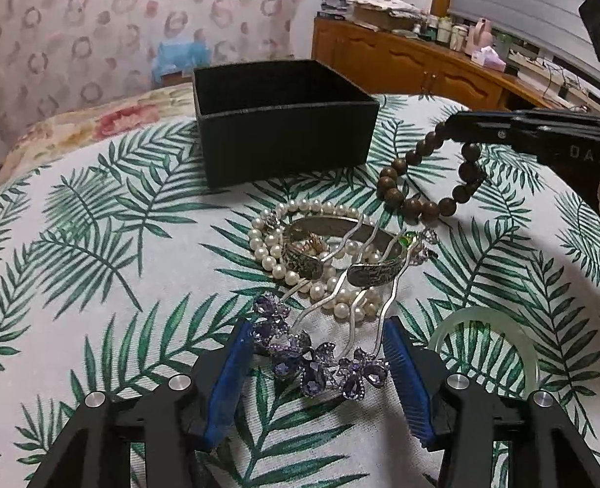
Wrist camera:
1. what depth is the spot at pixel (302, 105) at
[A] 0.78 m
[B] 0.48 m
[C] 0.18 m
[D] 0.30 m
C
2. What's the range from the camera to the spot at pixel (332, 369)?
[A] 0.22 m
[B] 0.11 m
B
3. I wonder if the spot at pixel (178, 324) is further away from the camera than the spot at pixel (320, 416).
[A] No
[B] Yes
B
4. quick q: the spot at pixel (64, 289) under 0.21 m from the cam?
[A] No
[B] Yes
B
